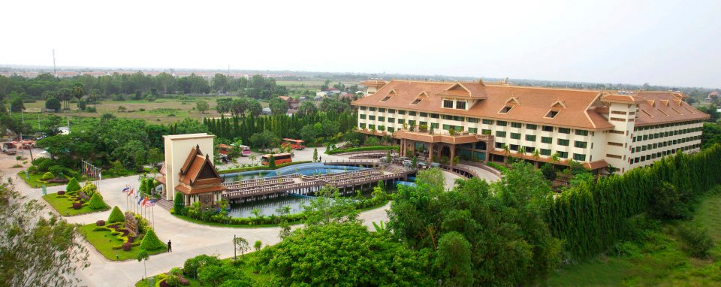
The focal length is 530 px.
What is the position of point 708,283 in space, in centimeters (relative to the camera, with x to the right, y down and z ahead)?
(2146, 863, 3266)

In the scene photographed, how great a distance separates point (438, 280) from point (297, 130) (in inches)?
2127

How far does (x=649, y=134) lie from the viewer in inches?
2264

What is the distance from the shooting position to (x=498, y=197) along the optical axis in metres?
30.2

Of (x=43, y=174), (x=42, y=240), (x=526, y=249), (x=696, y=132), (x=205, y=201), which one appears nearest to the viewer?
(x=42, y=240)

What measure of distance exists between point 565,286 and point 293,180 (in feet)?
89.4

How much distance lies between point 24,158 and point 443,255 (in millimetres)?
56858

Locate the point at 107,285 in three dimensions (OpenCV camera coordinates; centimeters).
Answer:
(-1316, 741, 2759)

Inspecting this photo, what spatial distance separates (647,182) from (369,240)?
101 ft

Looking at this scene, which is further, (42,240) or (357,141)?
(357,141)

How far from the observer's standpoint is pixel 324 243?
22.6 metres

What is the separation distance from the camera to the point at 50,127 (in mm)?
62031

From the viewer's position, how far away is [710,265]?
35.0 meters

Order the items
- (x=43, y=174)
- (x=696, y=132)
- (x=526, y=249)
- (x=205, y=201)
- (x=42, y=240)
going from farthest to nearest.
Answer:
(x=696, y=132)
(x=43, y=174)
(x=205, y=201)
(x=526, y=249)
(x=42, y=240)

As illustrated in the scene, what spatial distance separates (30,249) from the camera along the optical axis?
1912 cm

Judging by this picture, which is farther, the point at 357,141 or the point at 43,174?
the point at 357,141

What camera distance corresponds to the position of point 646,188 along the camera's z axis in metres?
43.9

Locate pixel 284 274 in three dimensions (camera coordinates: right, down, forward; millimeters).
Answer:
(-3233, 5559, 22469)

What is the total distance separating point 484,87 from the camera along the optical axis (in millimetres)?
66375

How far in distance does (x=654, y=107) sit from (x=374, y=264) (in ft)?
171

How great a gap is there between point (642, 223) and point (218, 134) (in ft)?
165

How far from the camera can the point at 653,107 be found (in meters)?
60.9

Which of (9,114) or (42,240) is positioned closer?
(42,240)
